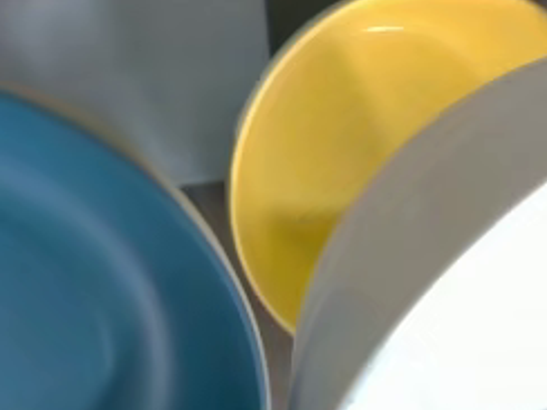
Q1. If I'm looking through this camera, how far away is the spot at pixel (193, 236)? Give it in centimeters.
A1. About 20.1 cm.

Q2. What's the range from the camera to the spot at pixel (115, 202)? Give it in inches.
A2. About 8.3 in.

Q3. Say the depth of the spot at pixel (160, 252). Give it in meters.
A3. About 0.217 m.

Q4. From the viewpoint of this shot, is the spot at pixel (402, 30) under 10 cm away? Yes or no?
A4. No.

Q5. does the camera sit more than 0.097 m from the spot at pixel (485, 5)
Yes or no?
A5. Yes.

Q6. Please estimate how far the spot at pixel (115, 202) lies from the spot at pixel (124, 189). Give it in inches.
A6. About 0.4 in.

